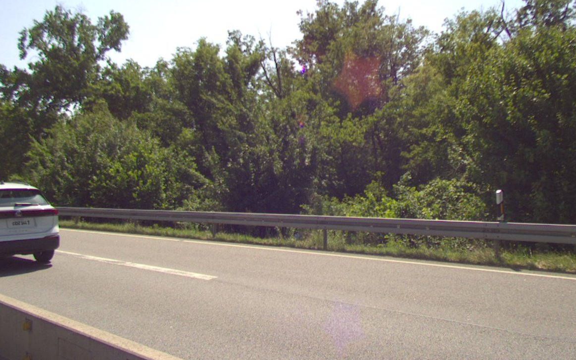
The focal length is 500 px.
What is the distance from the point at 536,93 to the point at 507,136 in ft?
3.76

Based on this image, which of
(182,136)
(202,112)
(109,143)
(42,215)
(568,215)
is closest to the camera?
(42,215)

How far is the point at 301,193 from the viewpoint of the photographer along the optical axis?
17.8 meters

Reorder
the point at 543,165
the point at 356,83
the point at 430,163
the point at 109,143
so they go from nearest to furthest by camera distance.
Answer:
the point at 543,165
the point at 430,163
the point at 109,143
the point at 356,83

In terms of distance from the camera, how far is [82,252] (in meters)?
7.82

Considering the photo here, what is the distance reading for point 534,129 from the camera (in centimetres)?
1137

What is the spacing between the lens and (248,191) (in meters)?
17.6

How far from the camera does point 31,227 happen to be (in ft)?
24.2

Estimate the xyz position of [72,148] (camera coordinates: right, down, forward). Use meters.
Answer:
(-10.89, -1.52, 25.10)

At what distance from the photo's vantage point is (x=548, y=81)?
1263 cm

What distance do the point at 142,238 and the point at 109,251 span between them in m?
7.38

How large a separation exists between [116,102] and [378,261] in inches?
1139

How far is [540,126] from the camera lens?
12.5 metres

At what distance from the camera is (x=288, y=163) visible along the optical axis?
17561 mm

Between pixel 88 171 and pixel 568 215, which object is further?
pixel 88 171

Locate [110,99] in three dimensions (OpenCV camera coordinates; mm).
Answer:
(-11993, -5291, 33539)

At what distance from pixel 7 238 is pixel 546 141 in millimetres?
11017

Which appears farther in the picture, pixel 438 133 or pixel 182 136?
pixel 182 136

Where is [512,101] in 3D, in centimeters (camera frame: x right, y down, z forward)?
(565, -193, 1240)

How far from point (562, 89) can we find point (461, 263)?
511 centimetres

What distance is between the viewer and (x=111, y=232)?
337 inches

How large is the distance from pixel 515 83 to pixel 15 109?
44556 millimetres
